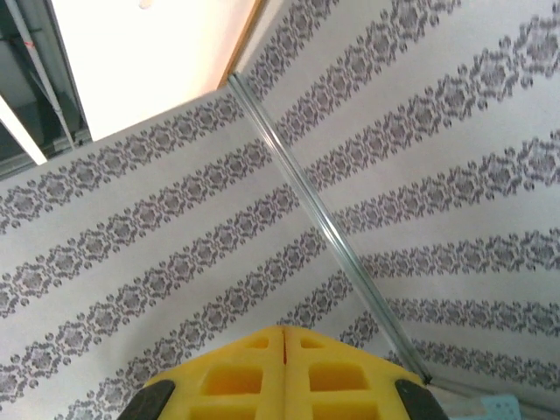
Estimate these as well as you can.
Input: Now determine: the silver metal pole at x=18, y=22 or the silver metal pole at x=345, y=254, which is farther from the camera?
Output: The silver metal pole at x=18, y=22 is further.
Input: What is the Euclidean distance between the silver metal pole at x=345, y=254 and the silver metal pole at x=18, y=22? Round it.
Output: 219 centimeters or so.
